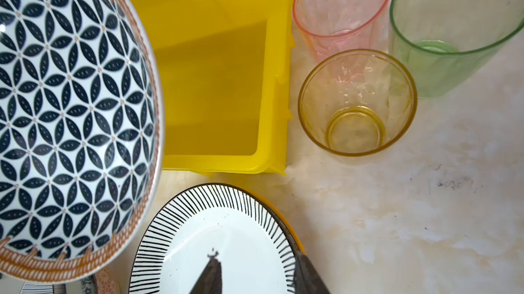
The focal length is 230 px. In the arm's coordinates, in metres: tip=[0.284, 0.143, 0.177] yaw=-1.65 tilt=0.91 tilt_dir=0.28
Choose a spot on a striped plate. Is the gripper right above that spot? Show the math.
Striped plate: at (213, 219)
Going straight down, the gripper lands at: (319, 246)
Gap right in the image: about -0.122 m
Gap up in the image: about 0.027 m
Image right, in the arm's axes = (cos(yaw), sin(yaw)) = (cos(-1.65), sin(-1.65)) = (-0.079, -0.997)
Image up, in the arm's axes = (-sin(yaw), cos(yaw)) = (0.997, -0.079)
Move = gap right * image right + gap up * image up = -0.122 * (-0.079, -0.997) + 0.027 * (0.997, -0.079) = (0.037, 0.120) m
Target = tip + move = (0.284, 0.143) + (0.037, 0.120) = (0.321, 0.263) m
Length of the move = sqrt(0.037^2 + 0.120^2) = 0.126 m
Lined up (within 0.02 m)? 0.126 >= 0.02, so no
